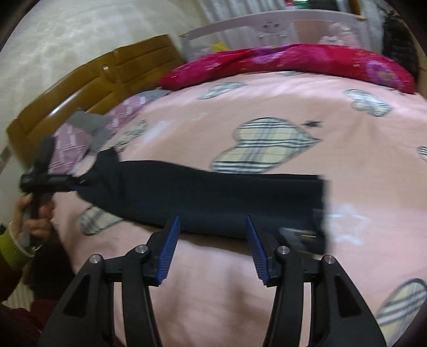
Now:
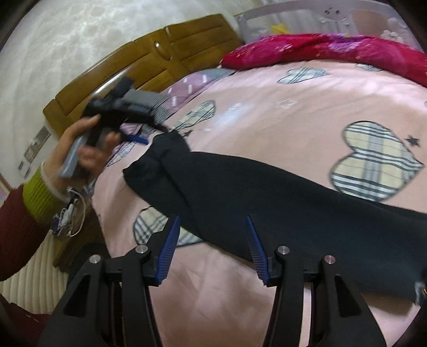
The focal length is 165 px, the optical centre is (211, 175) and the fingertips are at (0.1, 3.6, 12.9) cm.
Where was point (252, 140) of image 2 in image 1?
[166, 147]
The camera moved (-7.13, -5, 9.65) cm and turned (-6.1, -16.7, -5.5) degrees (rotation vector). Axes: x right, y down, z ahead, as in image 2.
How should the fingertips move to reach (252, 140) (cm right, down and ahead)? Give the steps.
In image 1: (166, 147)
Lens distortion: too large to triangulate
Estimated depth ≈ 32.1 cm
Right of the camera ≈ 8.2 cm
Down from the camera ≈ -7.3 cm
From the fingertips = (right, down, depth) - fingertips = (8.2, -7.3, 32.1) - (0.1, 3.6, 12.9) = (8.1, -10.9, 19.2) cm
Is that point where the fingertips would close? no
